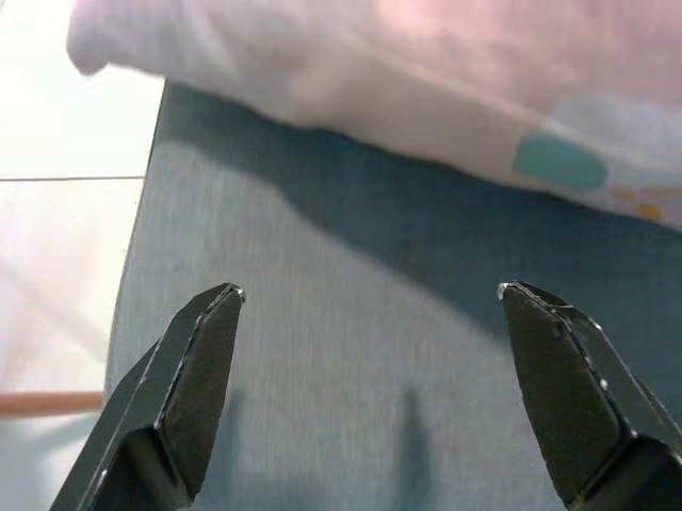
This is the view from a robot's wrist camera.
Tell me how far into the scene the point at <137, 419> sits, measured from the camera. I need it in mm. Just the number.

67

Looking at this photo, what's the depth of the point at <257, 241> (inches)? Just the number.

9.5

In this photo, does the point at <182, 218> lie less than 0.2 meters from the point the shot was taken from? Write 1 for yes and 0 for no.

0

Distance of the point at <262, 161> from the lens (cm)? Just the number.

25.5

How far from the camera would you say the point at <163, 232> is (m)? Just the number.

0.248

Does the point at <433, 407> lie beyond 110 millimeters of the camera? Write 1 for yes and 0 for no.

1

